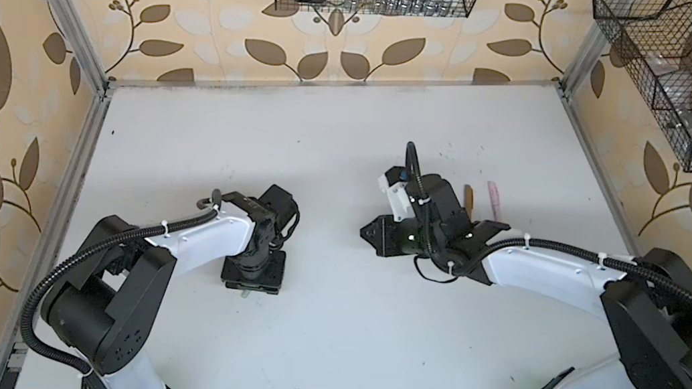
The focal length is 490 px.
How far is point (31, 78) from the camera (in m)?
0.983
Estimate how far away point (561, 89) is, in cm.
123.7
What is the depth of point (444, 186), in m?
0.701
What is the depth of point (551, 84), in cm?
122.5
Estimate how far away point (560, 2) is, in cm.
107.8
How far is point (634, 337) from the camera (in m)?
0.448
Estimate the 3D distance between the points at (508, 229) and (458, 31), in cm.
61.6
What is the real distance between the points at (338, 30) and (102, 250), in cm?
81.3
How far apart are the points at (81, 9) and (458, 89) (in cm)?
90.3
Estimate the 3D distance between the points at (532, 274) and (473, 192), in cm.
46.8
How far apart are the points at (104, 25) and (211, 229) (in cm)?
73.7
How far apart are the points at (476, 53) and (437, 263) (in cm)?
66.7
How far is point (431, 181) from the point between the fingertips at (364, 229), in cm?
21.1
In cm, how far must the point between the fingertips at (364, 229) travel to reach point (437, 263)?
21.9
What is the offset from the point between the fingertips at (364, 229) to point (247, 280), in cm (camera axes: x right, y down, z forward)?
-20.2, 6.4, -9.1
